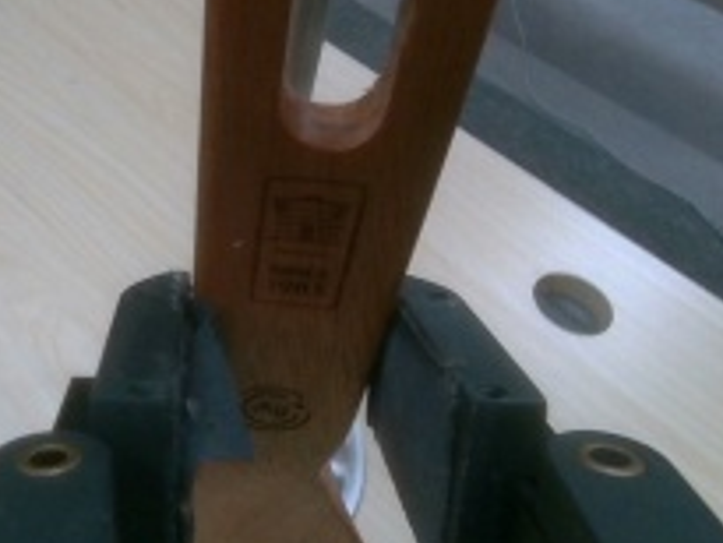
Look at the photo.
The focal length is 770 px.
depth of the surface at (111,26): 23.4 inches
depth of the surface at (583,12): 92.1 inches
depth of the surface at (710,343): 20.4 inches
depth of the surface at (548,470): 2.9 inches
